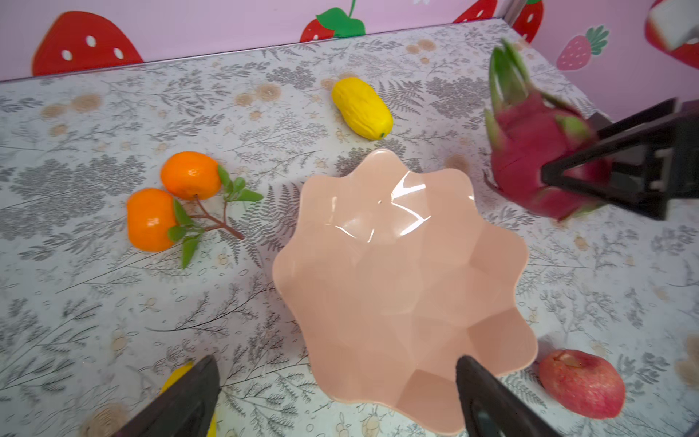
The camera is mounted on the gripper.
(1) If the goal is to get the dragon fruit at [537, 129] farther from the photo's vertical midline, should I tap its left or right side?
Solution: Left
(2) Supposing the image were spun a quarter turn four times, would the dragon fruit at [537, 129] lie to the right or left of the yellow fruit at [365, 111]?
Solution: Right
